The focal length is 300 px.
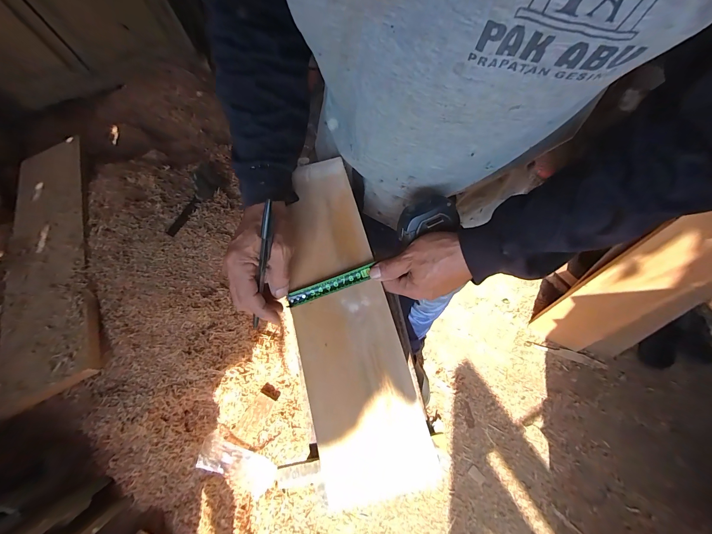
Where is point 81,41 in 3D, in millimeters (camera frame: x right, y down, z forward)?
(-1192, -981, 1302)

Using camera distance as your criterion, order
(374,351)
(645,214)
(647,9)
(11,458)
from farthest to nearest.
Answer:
(11,458), (374,351), (645,214), (647,9)

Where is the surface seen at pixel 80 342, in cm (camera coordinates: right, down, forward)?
(-73.7, 20.1, 80.1)

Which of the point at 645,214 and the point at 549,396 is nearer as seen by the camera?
the point at 645,214

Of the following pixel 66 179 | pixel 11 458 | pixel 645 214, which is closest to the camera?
pixel 645 214

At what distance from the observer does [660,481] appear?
0.972 metres

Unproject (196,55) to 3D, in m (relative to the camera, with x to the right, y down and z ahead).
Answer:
(-0.811, -1.074, 1.519)

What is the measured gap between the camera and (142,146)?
4.146ft

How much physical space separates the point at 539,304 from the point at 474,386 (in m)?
0.402

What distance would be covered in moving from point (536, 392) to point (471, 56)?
121.5 cm

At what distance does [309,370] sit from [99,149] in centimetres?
166.3

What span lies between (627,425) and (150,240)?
1.757m

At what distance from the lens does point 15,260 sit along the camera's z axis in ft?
3.227

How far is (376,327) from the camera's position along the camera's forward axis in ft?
1.137

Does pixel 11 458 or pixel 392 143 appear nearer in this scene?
pixel 392 143

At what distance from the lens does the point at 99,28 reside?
1295mm

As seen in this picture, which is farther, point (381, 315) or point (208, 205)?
point (208, 205)

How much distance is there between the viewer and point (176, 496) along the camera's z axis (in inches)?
36.09

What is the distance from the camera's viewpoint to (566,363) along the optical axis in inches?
43.89

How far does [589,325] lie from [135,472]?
1.493 meters

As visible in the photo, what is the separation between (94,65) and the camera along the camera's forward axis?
1.369 meters

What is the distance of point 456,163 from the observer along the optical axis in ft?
0.972

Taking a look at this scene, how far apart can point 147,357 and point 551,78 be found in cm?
105.9
